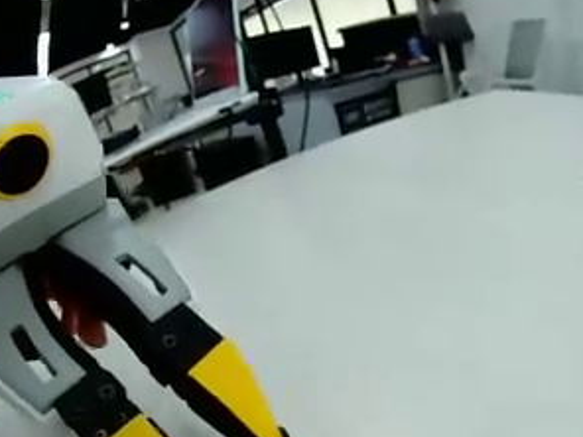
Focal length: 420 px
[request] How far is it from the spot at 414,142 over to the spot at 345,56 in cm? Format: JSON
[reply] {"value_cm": 226.4}
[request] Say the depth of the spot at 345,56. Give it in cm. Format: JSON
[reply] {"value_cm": 260.5}
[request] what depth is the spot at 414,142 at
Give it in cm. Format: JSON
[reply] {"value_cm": 56.9}
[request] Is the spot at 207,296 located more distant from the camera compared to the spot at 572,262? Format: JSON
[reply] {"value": true}
